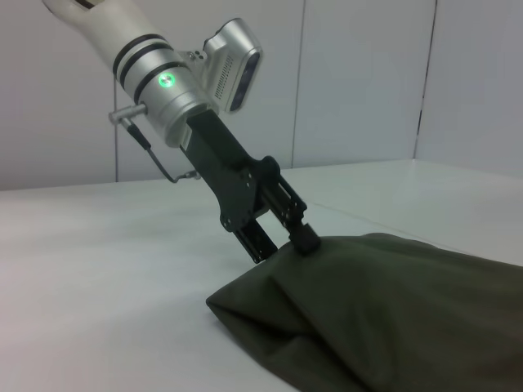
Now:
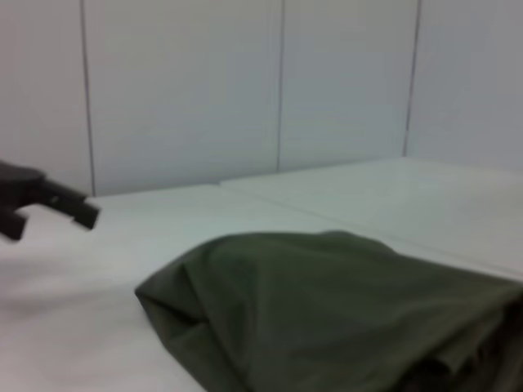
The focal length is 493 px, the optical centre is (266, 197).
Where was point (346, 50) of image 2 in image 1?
[364, 52]
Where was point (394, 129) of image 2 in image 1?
[406, 131]
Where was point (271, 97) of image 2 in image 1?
[289, 95]
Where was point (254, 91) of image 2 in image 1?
[273, 89]
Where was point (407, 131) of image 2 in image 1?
[418, 133]
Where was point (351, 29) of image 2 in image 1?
[369, 32]
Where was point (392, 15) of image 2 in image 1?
[409, 20]
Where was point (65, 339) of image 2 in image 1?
[110, 305]
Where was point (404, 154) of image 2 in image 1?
[414, 156]
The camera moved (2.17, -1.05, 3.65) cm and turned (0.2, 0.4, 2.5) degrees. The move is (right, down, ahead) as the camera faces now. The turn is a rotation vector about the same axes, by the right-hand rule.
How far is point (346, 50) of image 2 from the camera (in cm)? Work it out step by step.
Same point in image 1: (364, 52)
Lens distortion: small
Corrected for the turn = (364, 52) rotated by (-0.2, -0.4, -2.5) degrees = (354, 50)
Parallax in x = 354 - 346 = 8 px, too small to triangulate
Depth ≈ 112.4 cm
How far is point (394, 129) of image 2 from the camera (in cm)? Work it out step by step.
Same point in image 1: (406, 131)
Lens distortion: small
Corrected for the turn = (406, 131) rotated by (-0.2, -0.4, -2.5) degrees = (399, 127)
Parallax in x = 399 - 394 = 5 px, too small to triangulate
Depth ≈ 127.3 cm
